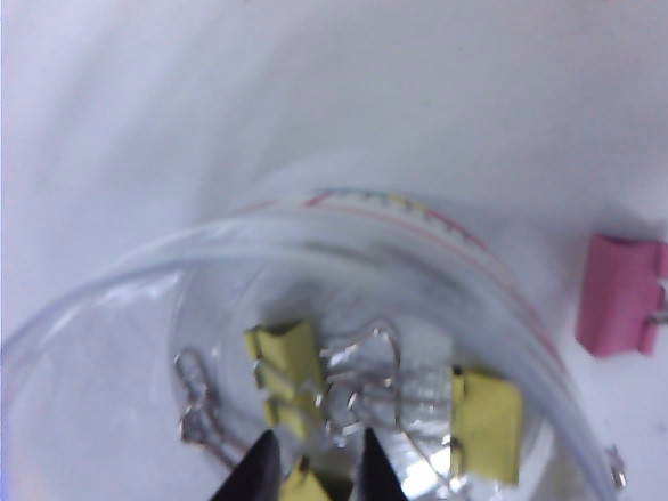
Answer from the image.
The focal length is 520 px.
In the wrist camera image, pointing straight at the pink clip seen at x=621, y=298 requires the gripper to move up.
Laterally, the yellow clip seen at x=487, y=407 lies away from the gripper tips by 1.4 in to the right.
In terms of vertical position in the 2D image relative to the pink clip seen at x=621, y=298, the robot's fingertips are further down.
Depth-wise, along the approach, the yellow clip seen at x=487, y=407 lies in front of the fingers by 0.9 in.
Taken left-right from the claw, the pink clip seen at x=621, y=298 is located 2.5 in to the right.
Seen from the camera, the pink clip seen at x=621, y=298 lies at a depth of 4.5 in.
